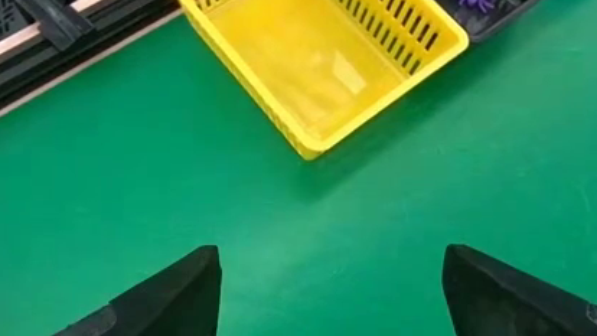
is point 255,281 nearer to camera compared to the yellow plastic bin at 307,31 yes
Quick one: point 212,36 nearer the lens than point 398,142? yes
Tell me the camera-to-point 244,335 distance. 246 millimetres
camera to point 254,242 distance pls 265 millimetres
